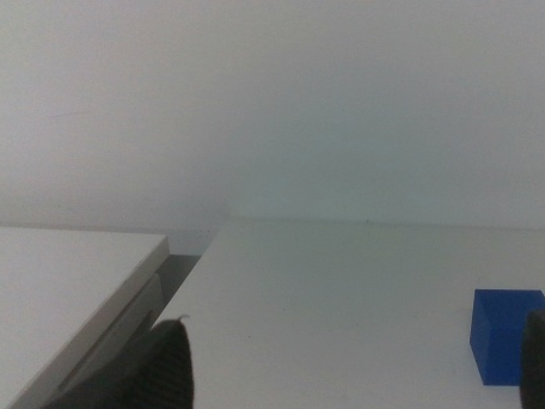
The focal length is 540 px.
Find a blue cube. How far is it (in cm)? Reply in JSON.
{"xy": [503, 306], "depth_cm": 40.2}
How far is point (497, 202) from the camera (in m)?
0.629
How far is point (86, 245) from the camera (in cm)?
59.3
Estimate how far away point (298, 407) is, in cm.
37.5
